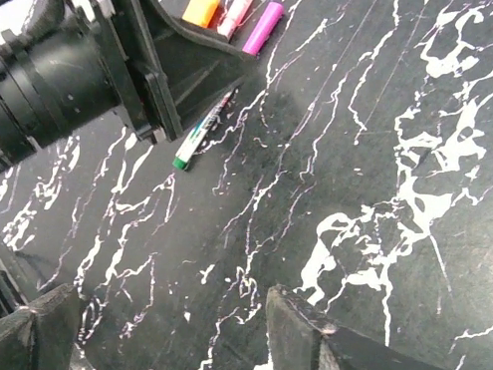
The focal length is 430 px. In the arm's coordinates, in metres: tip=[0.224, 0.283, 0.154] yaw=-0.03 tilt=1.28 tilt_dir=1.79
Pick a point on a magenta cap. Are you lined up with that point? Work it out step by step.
Magenta cap: pixel (258, 42)
Going straight down, the gripper lands at: (328, 330)
Error right in the image ≈ -0.024 m
Error up in the image ≈ 0.214 m
Image right, in the arm's axes = (cos(yaw), sin(yaw)) = (cos(-0.03), sin(-0.03)) = (1.000, -0.030)
Image up, in the arm's axes = (-sin(yaw), cos(yaw)) = (0.030, 1.000)
Move = error right · image right + error up · image up = -0.024 · (1.000, -0.030) + 0.214 · (0.030, 1.000) = (-0.018, 0.215) m
Goal = tip + move = (0.224, 0.283) + (-0.018, 0.215) = (0.206, 0.498) m
Length of the move = √((-0.018)² + 0.215²) = 0.216 m
Lined up (within 0.02 m)? 0.216 ≥ 0.02, so no
